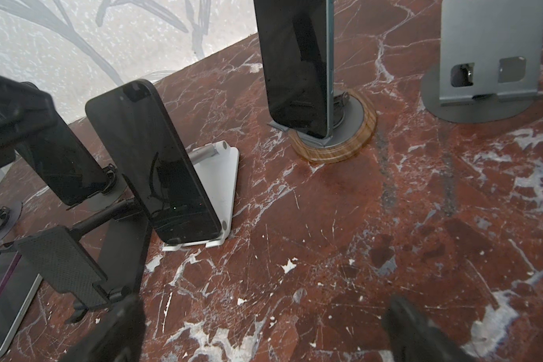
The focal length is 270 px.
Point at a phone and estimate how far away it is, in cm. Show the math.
Pixel: (128, 115)
Opposite edges: (114, 89), (191, 242)
Apparent size = sqrt((191 - 114)^2 + (242 - 89)^2) = 171 px
Actual size: about 14.6 cm
Distance = focal length * actual size / apparent size = 270 * 14.6 / 171 = 23.1 cm
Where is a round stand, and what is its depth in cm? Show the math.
Pixel: (338, 146)
Opposite edges: (301, 156), (373, 106)
Apparent size = sqrt((373 - 301)^2 + (156 - 106)^2) = 88 px
Actual size: about 8.6 cm
Distance = focal length * actual size / apparent size = 270 * 8.6 / 88 = 26.4 cm
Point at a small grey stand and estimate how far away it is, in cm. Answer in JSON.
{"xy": [482, 84], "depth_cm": 20.2}
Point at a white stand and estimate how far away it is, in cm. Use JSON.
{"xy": [214, 167], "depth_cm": 31.7}
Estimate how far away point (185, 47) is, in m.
0.55
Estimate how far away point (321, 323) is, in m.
0.19
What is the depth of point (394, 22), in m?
0.34
